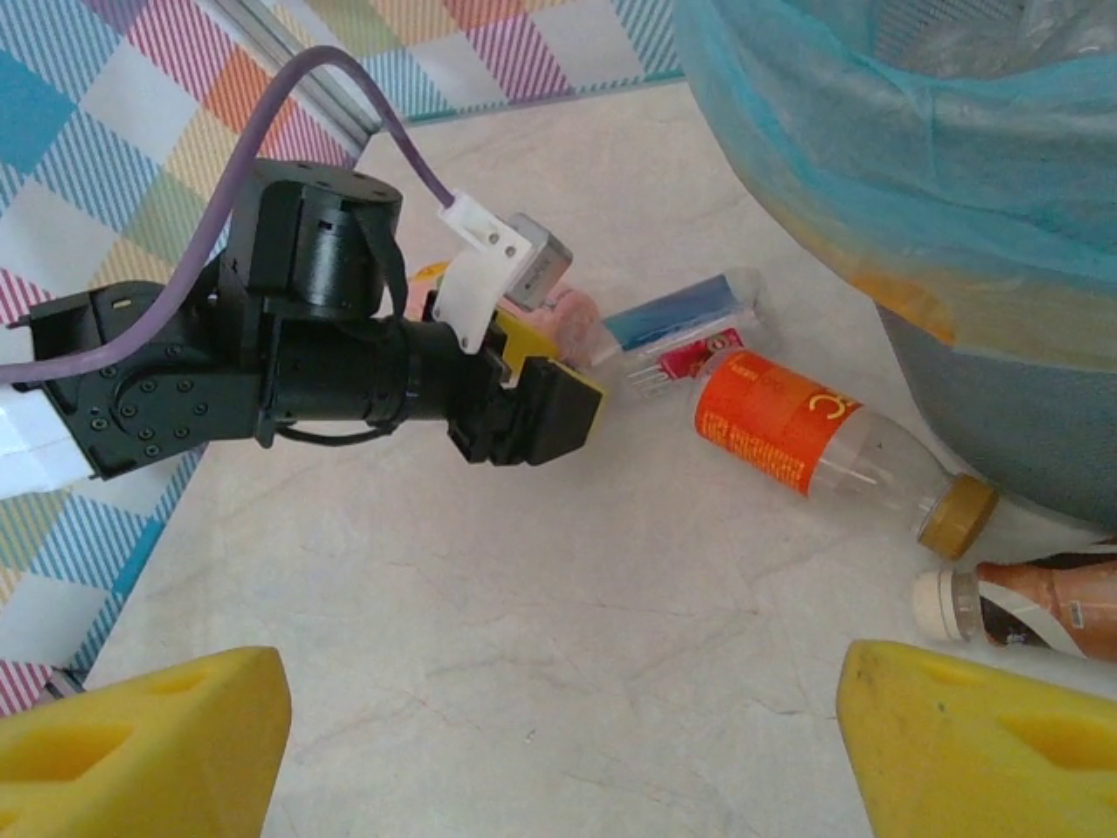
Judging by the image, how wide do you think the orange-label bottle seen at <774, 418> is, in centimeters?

about 7.3 cm

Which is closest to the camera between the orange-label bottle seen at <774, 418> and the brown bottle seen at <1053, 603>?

the brown bottle

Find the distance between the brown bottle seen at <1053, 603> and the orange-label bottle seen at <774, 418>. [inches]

about 5.7 in

